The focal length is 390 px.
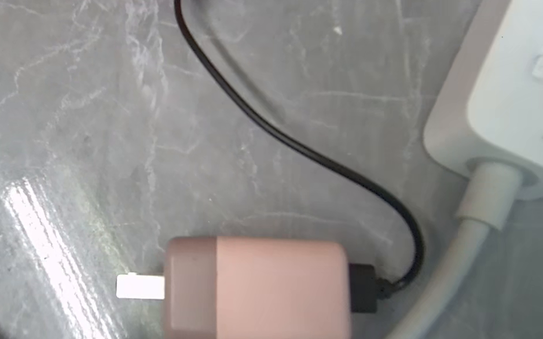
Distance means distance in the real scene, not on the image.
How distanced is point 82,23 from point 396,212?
13.8 cm

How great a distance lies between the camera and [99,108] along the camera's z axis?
144 millimetres

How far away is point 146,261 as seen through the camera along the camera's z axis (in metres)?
0.13

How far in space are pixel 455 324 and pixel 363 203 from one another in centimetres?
4.4

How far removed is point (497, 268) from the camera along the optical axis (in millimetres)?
147

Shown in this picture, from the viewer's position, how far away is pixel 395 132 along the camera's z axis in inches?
6.02

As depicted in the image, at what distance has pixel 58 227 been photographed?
133 millimetres

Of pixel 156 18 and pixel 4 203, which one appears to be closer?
pixel 4 203

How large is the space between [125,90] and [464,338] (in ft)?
0.46

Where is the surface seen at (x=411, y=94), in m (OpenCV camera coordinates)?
(0.046, -0.024, 0.156)

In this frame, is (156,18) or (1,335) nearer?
(1,335)

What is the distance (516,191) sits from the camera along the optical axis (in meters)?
0.14

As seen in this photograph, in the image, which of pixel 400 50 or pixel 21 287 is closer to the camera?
pixel 21 287

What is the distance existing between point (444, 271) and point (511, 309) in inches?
1.18

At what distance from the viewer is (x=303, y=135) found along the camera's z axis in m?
0.15

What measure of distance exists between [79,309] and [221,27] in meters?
0.11

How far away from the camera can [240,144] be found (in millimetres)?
147

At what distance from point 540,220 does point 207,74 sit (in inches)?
4.68

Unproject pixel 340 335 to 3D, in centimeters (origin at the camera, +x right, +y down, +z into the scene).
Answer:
(1.6, 3.9, 10.3)

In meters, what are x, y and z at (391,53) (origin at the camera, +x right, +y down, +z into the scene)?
(0.040, -0.038, 0.159)

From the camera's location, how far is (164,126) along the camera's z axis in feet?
0.48
